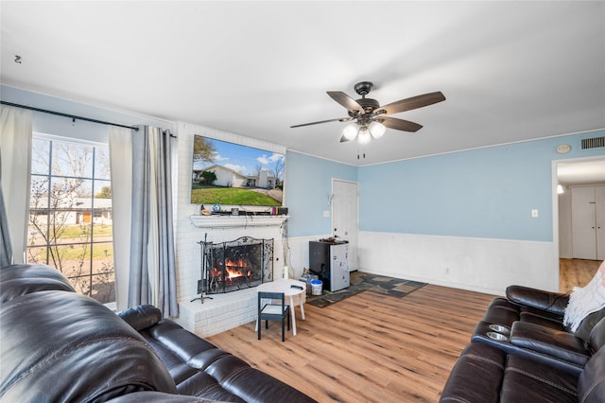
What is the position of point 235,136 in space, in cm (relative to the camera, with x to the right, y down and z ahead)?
(-99, -96, 388)

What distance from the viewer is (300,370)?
229 centimetres

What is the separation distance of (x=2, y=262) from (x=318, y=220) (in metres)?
4.19

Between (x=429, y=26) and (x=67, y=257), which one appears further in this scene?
(x=67, y=257)

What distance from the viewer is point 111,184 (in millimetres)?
2793

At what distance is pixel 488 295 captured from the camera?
429 cm

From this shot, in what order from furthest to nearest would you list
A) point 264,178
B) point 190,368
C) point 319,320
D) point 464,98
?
1. point 264,178
2. point 319,320
3. point 464,98
4. point 190,368

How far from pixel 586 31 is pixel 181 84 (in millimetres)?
2988

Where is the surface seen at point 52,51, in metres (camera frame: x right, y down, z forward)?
(-1.80, -1.08, 1.87)

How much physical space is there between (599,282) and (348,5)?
96.9 inches

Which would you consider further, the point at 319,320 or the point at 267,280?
the point at 267,280

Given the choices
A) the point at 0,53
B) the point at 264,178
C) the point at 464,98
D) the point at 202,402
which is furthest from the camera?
the point at 264,178

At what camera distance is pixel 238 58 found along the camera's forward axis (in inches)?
76.9

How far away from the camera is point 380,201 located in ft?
19.3

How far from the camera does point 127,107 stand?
9.34 ft

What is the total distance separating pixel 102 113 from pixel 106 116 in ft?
0.16

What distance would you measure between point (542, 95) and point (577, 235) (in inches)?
323

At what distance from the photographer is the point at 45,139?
2.54 metres

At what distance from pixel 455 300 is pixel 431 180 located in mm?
2235

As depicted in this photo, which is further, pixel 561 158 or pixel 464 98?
pixel 561 158

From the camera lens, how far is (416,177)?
5.33 m

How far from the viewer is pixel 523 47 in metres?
1.80

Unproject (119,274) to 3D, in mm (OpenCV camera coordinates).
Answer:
(-1955, 783, 2781)
